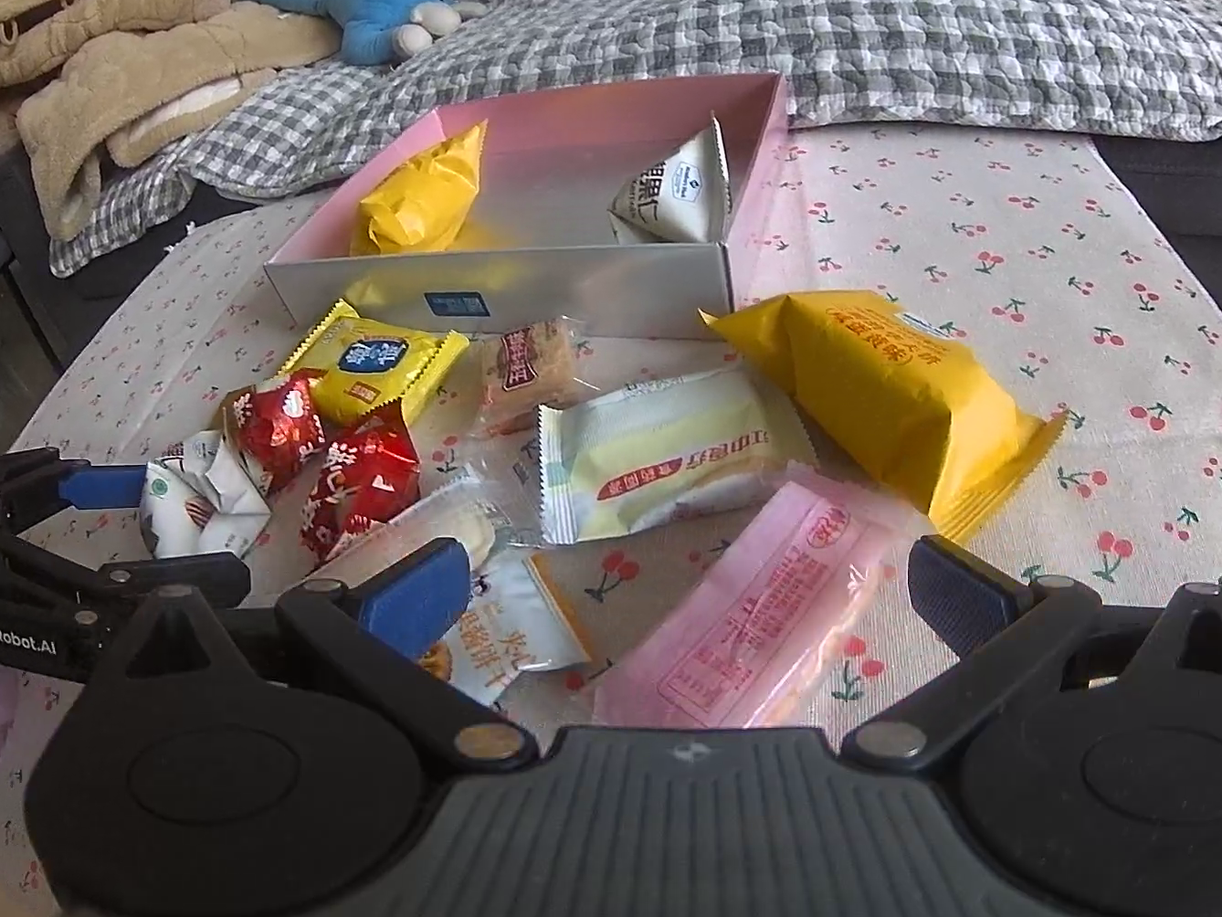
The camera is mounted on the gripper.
**Which vertical edge of the picture, left or right, is furthest from the large yellow bag near (887,395)?**
left

**Poking the large yellow bag near (887,395) so it moves away from the image's vertical centre line: right or left side?**
left

**To stretch a string straight from the camera to one object, which needs the longer string, the silver triangular pouch near (677,194) or the pink wrapped bar near (768,614)?**
the silver triangular pouch

